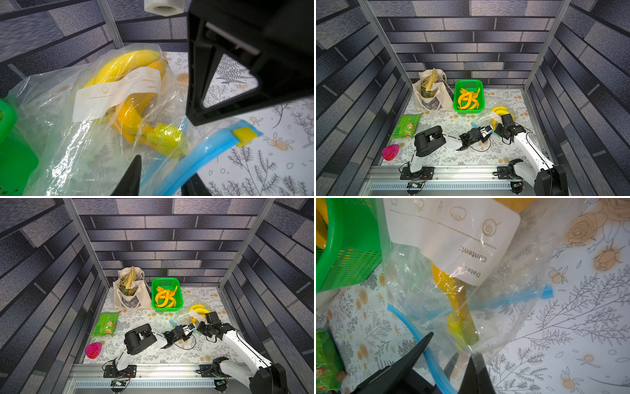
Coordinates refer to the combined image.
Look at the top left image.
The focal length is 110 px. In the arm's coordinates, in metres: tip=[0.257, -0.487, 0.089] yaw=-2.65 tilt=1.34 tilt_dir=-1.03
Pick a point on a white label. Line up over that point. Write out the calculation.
White label: pixel (117, 91)
Where the gripper would land: (170, 184)
Gap right in the image ≈ -0.058 m
Gap up in the image ≈ 0.086 m
Image right, in the arm's axes = (cos(yaw), sin(yaw)) = (cos(-2.65), sin(-2.65)) = (-0.882, -0.472)
Image up, in the arm's axes = (-sin(yaw), cos(yaw)) = (0.472, -0.882)
Move = gap right × image right + gap up × image up = -0.058 × (-0.882, -0.472) + 0.086 × (0.472, -0.882) = (0.092, -0.048) m
Target = tip + move = (0.257, -0.487) + (0.092, -0.048) = (0.349, -0.535) m
Length of the move = √(0.092² + (-0.048)²) = 0.104 m
Lined up already (within 0.02 m)? 0.104 ≥ 0.02, so no
